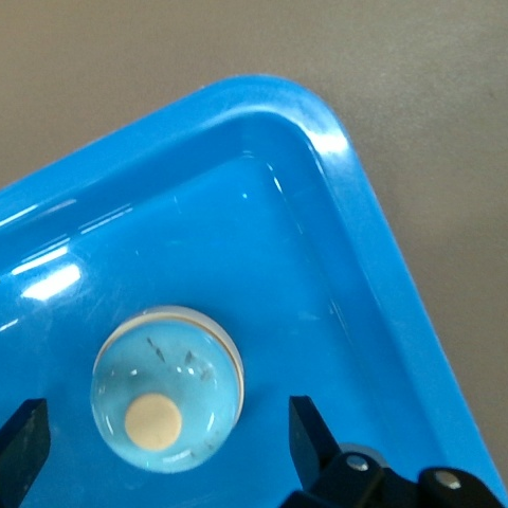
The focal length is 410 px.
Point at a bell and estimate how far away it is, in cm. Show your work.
Pixel: (166, 402)
Endpoints: (158, 471), (176, 306)
Size in the image = sqrt((176 - 158)**2 + (471 - 306)**2) = 166 px
Actual size ~ 6.3 cm
Depth = focal length * actual size / size in the image = 410 * 6.3 / 166 = 15.6 cm
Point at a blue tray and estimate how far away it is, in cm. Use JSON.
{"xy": [362, 243], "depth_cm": 14.6}
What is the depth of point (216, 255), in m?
0.180
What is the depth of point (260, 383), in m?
0.182
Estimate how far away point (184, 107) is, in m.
0.147
